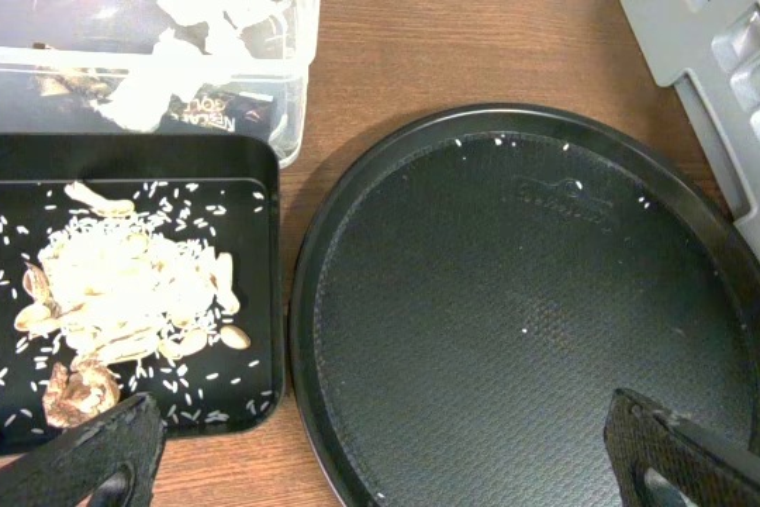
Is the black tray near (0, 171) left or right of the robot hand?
left

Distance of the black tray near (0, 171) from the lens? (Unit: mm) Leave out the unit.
297

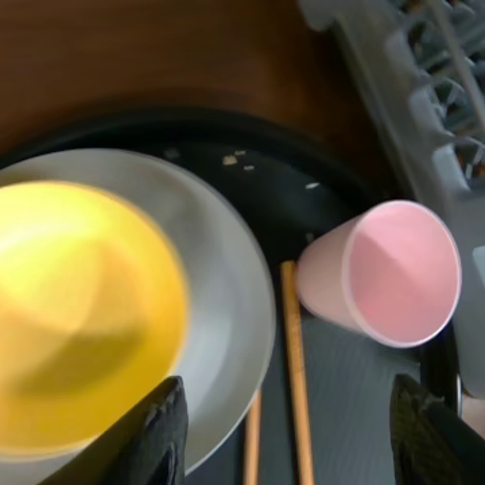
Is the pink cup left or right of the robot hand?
right

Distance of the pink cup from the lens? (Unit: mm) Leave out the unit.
274

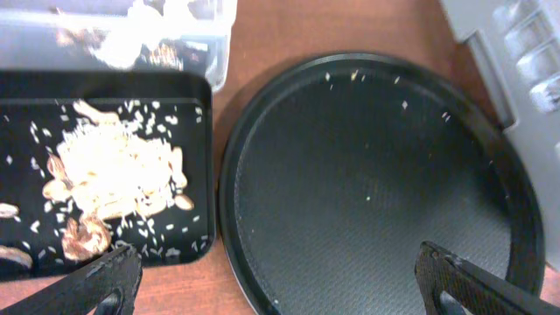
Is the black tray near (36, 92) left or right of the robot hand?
left

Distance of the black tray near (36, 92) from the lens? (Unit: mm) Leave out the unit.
283

